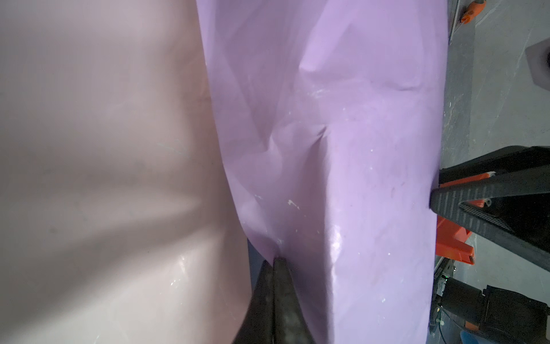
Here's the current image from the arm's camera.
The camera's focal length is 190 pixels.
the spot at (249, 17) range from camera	0.063 metres
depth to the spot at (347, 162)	0.070 metres
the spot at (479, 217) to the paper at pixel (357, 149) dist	0.126 metres
